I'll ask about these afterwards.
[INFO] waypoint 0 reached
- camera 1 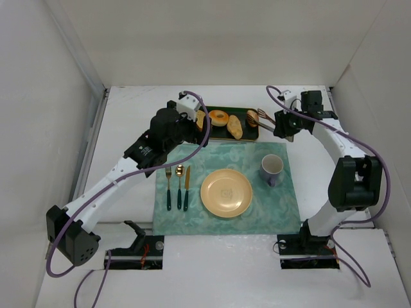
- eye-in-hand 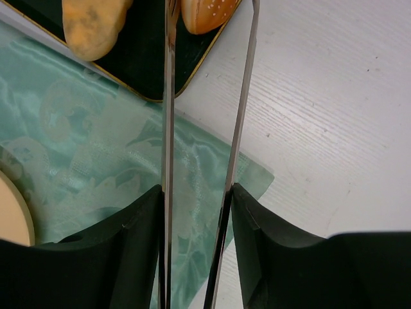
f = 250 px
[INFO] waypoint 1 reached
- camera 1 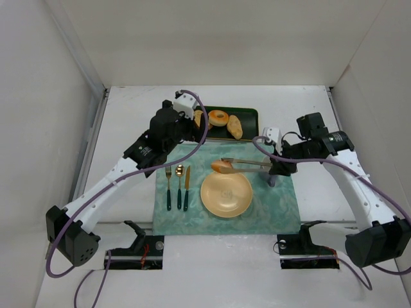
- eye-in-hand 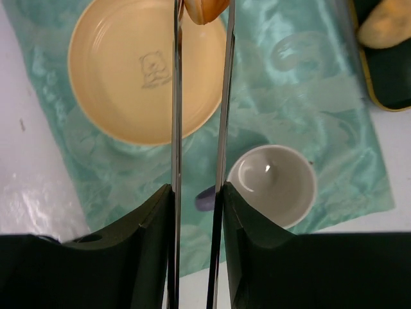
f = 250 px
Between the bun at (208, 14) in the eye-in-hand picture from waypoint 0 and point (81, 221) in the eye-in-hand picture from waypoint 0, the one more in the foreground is the bun at (208, 14) in the eye-in-hand picture from waypoint 0.
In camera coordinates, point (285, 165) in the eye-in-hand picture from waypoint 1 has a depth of 25.6 cm.
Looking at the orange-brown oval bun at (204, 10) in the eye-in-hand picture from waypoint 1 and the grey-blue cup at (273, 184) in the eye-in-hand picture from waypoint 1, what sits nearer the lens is the orange-brown oval bun.
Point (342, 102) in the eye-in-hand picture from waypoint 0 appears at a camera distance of 24.1 cm.
